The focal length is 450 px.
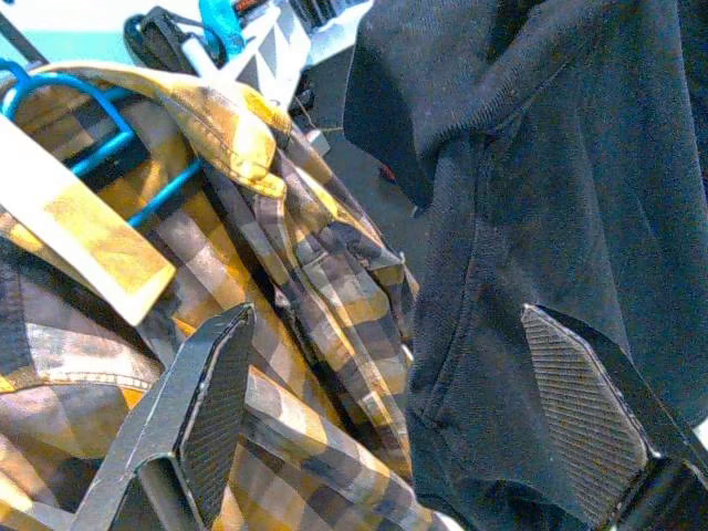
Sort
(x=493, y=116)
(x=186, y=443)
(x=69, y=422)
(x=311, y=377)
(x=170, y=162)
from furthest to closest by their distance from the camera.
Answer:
(x=311, y=377) > (x=170, y=162) > (x=69, y=422) > (x=493, y=116) > (x=186, y=443)

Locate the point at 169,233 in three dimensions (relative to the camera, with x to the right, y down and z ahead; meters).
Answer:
(-0.124, -0.018, 0.298)

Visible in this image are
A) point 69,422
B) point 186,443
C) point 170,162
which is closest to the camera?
point 186,443

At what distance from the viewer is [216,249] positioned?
1.066 ft

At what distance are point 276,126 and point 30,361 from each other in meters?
0.21

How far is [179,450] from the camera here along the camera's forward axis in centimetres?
7.0

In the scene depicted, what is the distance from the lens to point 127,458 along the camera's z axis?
6.8cm

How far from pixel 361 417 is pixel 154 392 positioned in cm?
40.5

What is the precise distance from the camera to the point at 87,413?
0.673 ft

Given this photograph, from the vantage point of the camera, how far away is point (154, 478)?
0.07 m

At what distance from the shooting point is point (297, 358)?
394 mm

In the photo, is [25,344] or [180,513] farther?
[25,344]

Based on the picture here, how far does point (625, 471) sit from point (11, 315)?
0.24 metres

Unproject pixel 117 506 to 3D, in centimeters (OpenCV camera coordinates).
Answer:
(-3.4, 3.6, 6.4)

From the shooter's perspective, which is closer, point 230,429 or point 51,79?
point 230,429

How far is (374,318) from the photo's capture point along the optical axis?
0.41m

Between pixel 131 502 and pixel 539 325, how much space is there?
9.1 centimetres

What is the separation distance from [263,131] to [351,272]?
0.14 meters

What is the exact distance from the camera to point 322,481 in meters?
0.35

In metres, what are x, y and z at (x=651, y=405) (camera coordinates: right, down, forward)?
(0.050, 0.024, 0.075)

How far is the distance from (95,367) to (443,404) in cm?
16.3

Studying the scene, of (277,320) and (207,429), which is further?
(277,320)

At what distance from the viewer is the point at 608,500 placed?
0.266 feet
